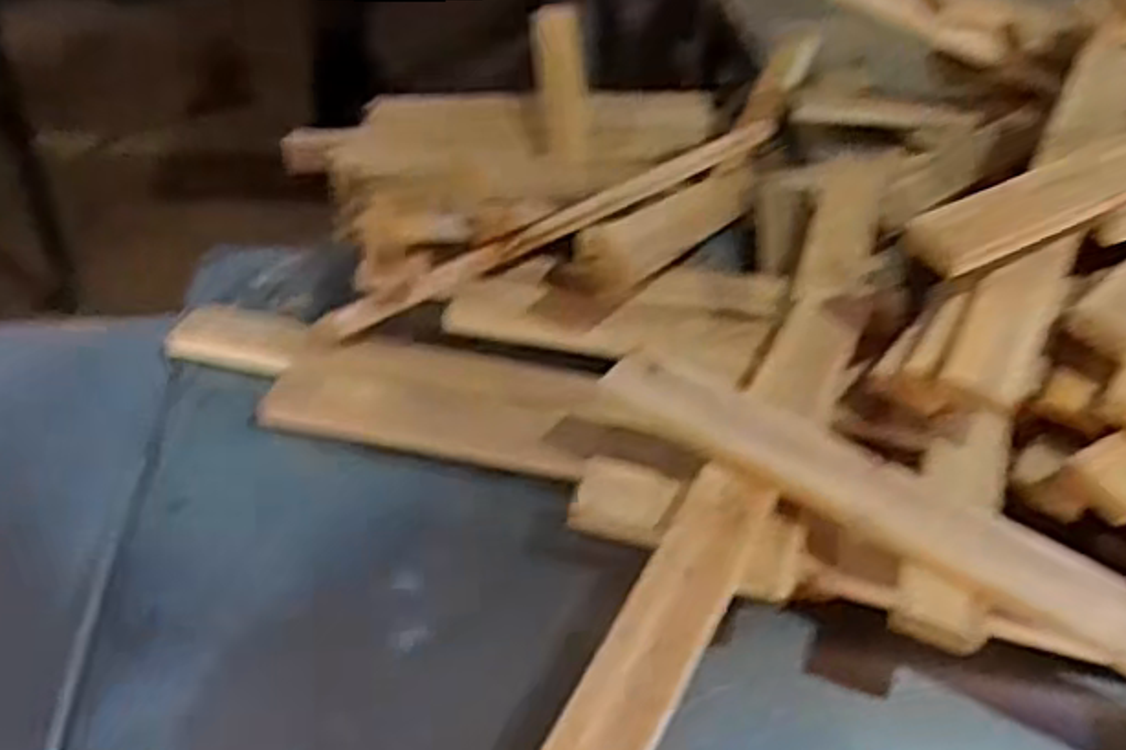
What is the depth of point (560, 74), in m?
1.422
